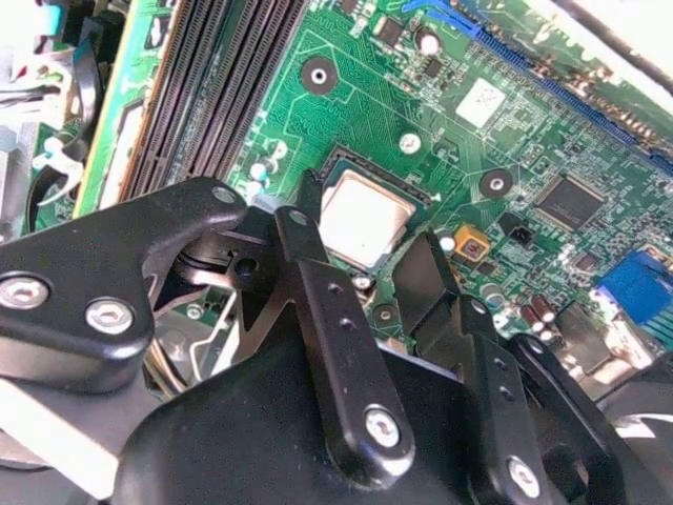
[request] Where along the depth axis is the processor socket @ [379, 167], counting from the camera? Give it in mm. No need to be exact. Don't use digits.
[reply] One hundred fifty-three millimetres.
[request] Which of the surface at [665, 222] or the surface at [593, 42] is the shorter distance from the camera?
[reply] The surface at [593, 42].
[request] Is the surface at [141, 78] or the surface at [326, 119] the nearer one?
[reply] The surface at [141, 78].
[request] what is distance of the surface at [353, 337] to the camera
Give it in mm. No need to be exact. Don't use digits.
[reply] Seventy-seven millimetres.
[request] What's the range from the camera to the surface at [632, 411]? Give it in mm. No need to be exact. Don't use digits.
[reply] One hundred thirty-six millimetres.
